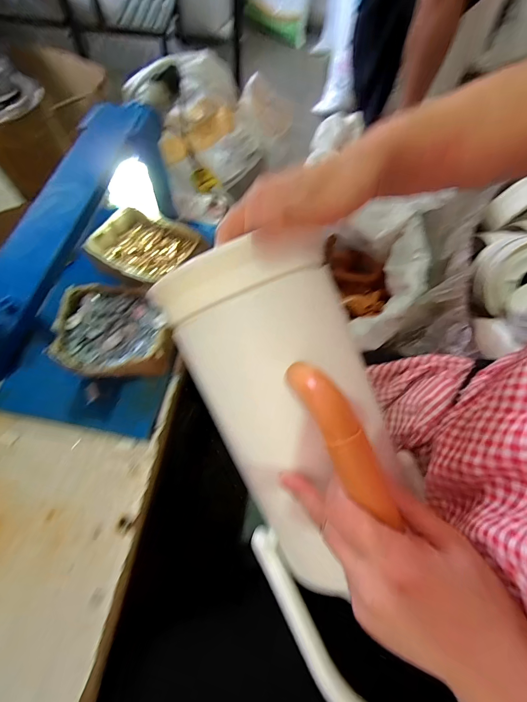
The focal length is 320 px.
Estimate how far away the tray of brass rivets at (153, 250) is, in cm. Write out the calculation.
Edge pixels: (83, 245), (208, 247)
Physical span ≈ 17.2 cm
Span in pixels = √((208 - 83)² + (247 - 245)²) = 125 px
Depth = focal length · physical span / span in pixels = 320 · 17.2 / 125 = 44.0 cm
